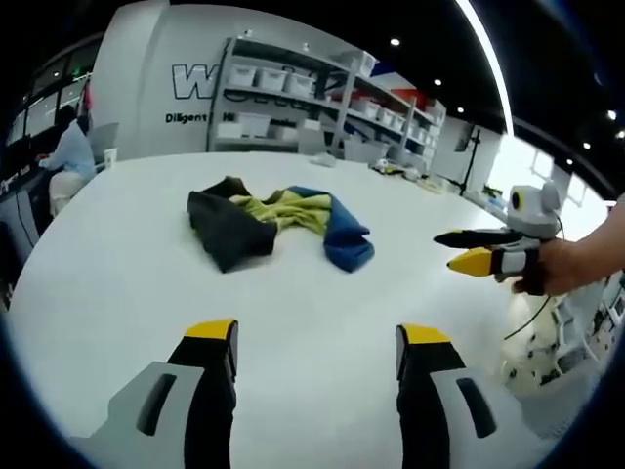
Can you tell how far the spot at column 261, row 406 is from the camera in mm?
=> From the lens, the spot at column 261, row 406 is about 119 mm away.
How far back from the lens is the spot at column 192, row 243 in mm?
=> The distance from the camera to the spot at column 192, row 243 is 278 mm.
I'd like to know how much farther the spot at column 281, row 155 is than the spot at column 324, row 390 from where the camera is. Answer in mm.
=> The additional distance from the camera to the spot at column 281, row 155, beyond the spot at column 324, row 390, is 919 mm.
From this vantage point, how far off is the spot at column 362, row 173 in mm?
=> The camera sees the spot at column 362, row 173 at a depth of 1076 mm.
